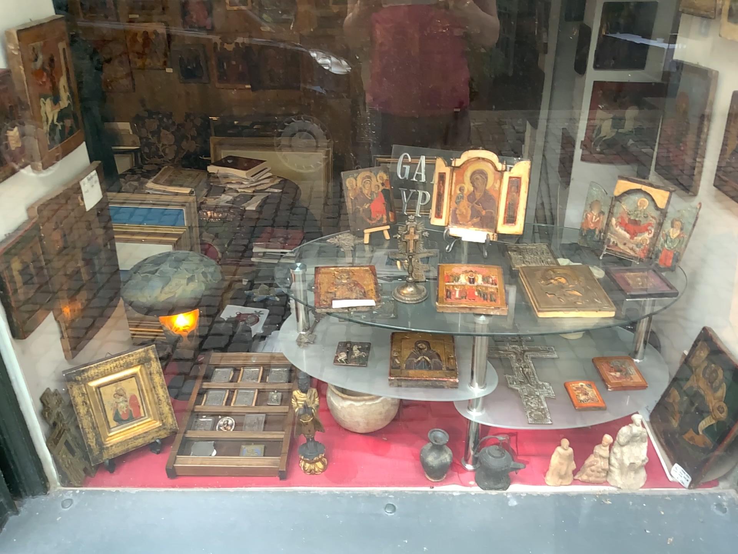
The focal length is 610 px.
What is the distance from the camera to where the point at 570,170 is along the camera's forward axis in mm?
973

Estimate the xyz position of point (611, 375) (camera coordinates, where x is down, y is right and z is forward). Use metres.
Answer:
(0.22, 0.55, 1.37)

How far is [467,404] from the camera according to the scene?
1.32 m

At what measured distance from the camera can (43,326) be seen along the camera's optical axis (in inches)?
49.5

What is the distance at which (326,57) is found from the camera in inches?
35.0

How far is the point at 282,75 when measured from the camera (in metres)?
0.90

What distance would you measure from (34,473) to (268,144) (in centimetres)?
86

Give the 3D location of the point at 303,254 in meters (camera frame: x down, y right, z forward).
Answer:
(-0.05, -0.13, 1.38)

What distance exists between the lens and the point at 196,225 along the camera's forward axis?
1033 millimetres

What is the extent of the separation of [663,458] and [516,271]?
563 mm

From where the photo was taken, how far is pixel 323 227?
40.0 inches

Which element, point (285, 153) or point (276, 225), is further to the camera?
point (276, 225)

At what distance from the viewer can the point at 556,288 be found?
1.21 metres

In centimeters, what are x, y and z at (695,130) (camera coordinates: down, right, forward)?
(-22, 50, 93)

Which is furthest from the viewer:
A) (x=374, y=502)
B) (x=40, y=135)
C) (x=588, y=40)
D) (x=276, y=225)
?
(x=374, y=502)

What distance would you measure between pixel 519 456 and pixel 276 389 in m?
0.62

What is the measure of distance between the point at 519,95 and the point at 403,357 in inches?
26.1

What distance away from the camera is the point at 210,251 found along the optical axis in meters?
1.07

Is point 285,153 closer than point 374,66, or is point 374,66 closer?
point 374,66

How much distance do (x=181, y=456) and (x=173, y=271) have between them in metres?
0.43

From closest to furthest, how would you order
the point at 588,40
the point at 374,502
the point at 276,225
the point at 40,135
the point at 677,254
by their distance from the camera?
1. the point at 588,40
2. the point at 276,225
3. the point at 40,135
4. the point at 374,502
5. the point at 677,254

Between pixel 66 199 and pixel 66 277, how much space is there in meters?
0.17

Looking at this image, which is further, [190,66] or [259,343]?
[259,343]
